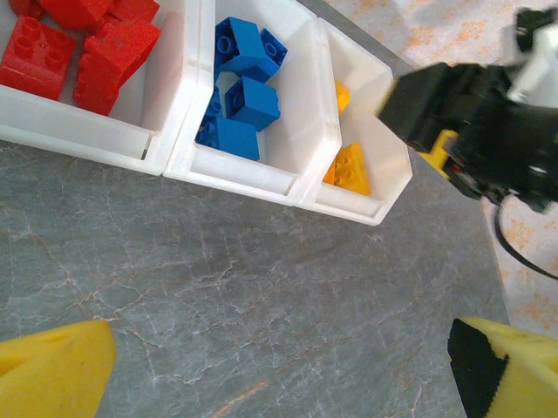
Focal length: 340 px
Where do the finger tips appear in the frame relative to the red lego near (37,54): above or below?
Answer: Below
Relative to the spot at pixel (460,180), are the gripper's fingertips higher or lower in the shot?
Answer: Lower
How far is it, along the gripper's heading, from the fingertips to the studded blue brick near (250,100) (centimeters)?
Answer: 24.3 centimeters
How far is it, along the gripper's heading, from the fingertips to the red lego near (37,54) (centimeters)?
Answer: 16.4 centimeters
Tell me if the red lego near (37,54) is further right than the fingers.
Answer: No
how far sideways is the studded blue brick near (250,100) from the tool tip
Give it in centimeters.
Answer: Left 2.6 centimeters
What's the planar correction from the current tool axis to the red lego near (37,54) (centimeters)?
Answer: Left 15.3 centimeters and up 6.7 centimeters
